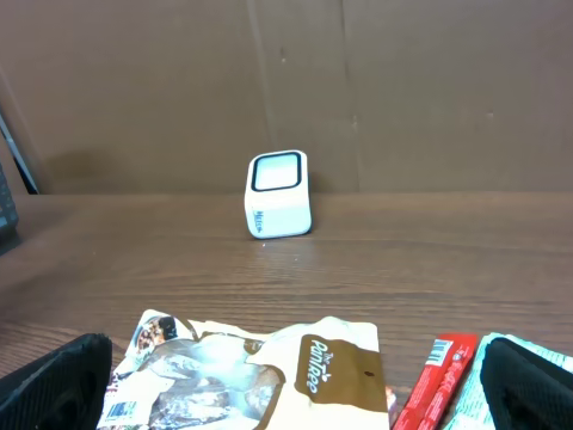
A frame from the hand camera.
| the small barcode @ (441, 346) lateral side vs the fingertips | right |
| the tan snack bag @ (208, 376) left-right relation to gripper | left |
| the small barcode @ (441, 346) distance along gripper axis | 17.0 centimetres |
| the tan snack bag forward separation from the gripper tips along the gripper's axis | 15.3 centimetres |
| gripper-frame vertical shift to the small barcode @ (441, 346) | 15.8 centimetres down |
